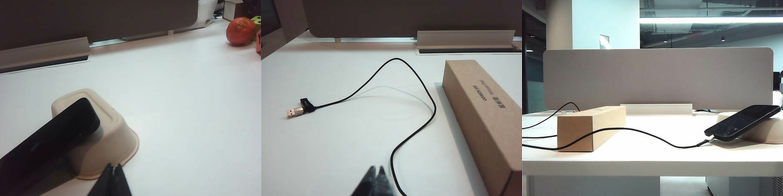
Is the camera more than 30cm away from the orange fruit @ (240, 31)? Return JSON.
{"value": true}
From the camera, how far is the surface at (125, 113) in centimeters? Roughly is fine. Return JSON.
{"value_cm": 37}
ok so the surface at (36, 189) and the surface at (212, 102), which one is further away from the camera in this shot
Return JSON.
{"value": "surface at (212, 102)"}
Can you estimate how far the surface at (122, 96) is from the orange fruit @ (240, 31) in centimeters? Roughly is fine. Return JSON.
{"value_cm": 40}
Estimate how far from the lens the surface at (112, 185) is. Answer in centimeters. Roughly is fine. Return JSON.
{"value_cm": 9}
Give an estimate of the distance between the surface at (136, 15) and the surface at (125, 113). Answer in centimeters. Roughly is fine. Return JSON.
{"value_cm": 48}
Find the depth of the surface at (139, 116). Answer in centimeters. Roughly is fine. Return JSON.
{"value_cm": 35}
